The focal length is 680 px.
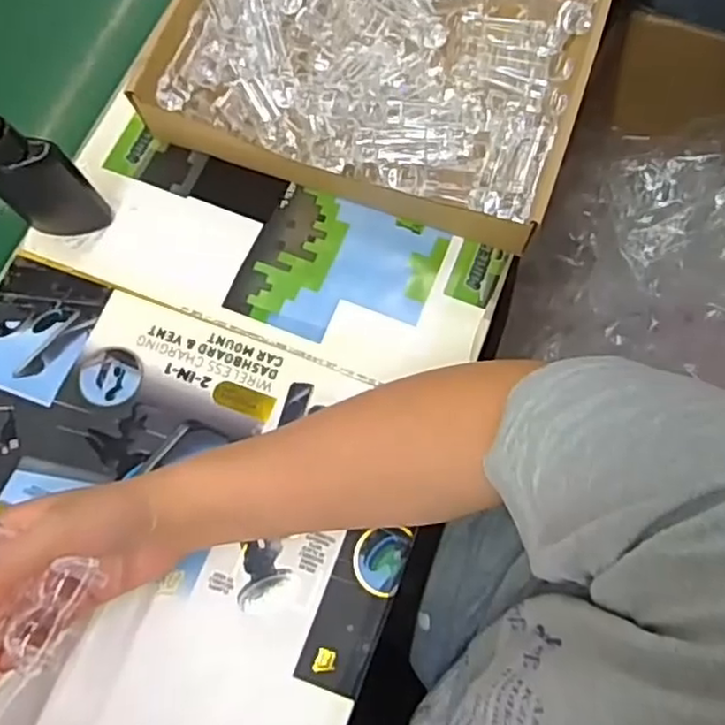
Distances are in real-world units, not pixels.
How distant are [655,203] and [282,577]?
605 mm

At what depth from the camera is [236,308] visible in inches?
19.37

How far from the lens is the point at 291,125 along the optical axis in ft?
1.604

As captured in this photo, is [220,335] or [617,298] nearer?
[220,335]

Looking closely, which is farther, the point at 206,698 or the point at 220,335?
the point at 220,335

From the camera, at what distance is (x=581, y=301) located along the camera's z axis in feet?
2.576

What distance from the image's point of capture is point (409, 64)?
502 mm

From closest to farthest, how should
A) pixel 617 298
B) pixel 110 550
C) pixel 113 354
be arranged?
pixel 110 550 < pixel 113 354 < pixel 617 298

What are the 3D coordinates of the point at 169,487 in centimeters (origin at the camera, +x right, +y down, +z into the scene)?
(-10.4, 6.7, 39.0)

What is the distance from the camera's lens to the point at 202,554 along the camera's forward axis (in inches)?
17.87

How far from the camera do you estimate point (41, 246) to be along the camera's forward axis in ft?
1.674

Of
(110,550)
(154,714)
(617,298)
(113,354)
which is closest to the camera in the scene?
(110,550)

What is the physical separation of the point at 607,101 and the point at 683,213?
0.521ft

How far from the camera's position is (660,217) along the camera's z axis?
769 millimetres

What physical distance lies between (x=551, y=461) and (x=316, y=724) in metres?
0.217

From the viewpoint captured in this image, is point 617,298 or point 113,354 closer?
point 113,354

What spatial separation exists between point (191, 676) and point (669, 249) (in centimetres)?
65.6

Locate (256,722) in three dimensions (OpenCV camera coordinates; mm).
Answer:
(-60, 209, 427)

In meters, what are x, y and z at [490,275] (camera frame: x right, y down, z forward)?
(0.095, -0.065, 0.494)

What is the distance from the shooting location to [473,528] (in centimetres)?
57.6

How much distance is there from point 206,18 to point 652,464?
44.8 centimetres

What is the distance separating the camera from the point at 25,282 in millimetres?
506
